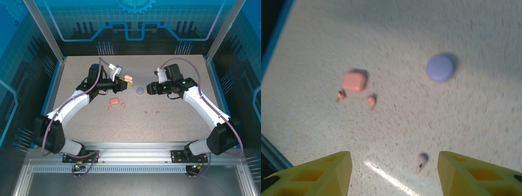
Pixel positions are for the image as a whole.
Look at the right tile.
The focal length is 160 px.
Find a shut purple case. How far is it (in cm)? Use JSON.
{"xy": [440, 68], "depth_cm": 27.5}
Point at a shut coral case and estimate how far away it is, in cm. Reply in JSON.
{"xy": [354, 80], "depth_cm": 35.3}
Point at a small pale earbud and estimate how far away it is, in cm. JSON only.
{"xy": [422, 160], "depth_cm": 27.9}
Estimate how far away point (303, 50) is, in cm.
48.8
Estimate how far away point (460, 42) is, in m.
0.286
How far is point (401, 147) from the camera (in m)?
0.300
